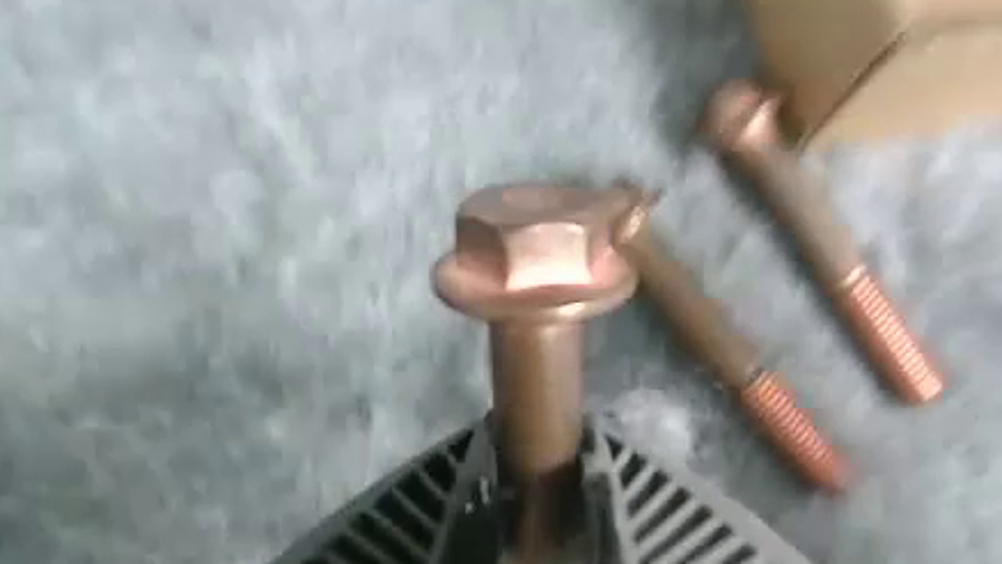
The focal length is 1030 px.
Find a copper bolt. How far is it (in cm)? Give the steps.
Location: (741, 124)
Edges: (722, 87), (940, 390)
Size in the image = sqrt((940 - 722)^2 + (390 - 87)^2) = 373 px
Real size: about 8.0 cm
Distance = focal length * real size / size in the image = 1030 * 8.0 / 373 = 22.1 cm
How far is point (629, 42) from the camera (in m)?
0.23
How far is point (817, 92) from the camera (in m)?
0.21
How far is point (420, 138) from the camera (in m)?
0.22
